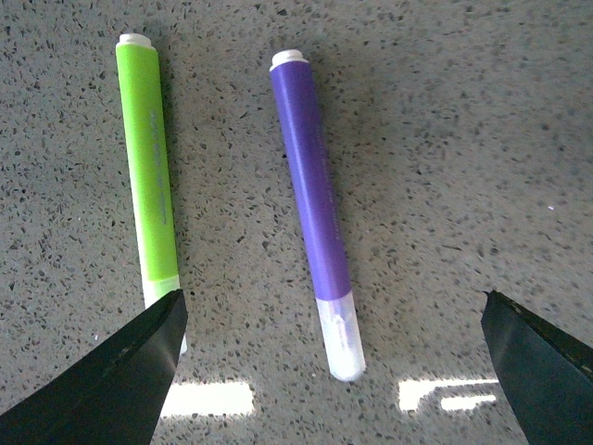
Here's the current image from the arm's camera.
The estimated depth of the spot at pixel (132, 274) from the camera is 165 mm.
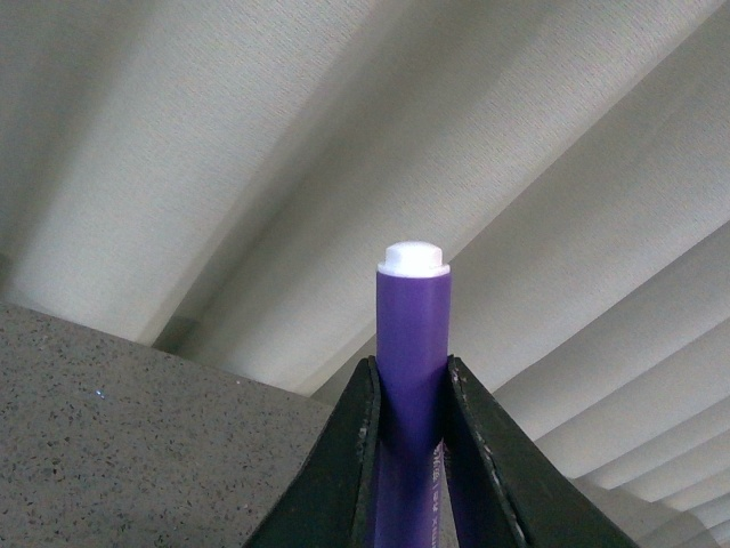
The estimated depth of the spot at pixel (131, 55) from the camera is 215 mm.
